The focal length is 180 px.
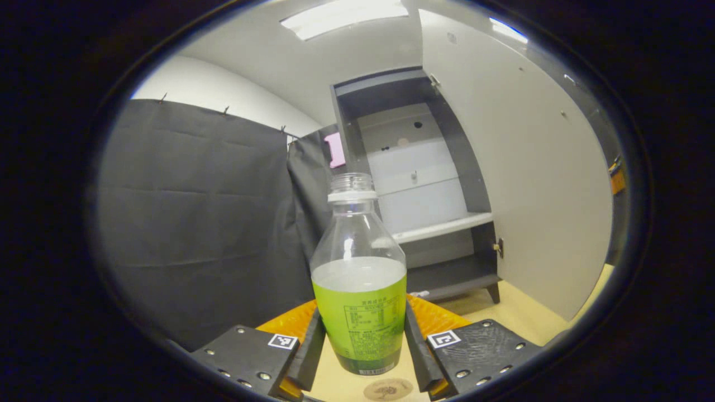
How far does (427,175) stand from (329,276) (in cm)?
69.5

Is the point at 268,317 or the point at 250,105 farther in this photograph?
the point at 250,105

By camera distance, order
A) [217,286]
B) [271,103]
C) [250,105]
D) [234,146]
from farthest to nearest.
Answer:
[271,103] → [250,105] → [234,146] → [217,286]

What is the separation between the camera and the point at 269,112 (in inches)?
58.41

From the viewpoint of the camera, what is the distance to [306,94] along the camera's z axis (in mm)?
1873

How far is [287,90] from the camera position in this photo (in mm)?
1686

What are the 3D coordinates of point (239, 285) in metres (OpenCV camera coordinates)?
(-0.590, 0.468, 0.667)

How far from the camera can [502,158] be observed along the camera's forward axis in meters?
0.27

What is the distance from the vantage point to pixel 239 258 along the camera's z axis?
2.416ft

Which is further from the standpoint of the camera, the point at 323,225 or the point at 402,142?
the point at 323,225

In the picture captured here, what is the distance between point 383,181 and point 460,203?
0.34 m

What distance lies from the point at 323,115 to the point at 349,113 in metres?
2.23

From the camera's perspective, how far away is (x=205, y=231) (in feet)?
2.01

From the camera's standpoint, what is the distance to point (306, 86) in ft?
5.60

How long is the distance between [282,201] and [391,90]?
0.98m

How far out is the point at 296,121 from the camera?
1.97 meters

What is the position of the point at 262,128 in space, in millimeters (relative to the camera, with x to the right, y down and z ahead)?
(-741, -667, 1150)
